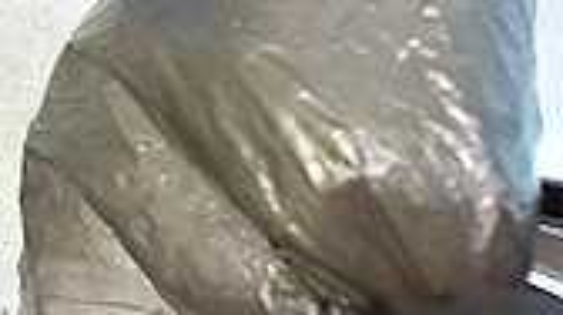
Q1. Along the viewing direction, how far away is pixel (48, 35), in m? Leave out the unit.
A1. 0.610

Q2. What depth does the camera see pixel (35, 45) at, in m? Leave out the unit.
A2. 0.606

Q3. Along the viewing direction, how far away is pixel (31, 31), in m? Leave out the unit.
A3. 0.602

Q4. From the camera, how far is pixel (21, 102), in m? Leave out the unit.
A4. 0.607

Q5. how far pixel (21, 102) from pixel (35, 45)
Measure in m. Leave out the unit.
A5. 0.117

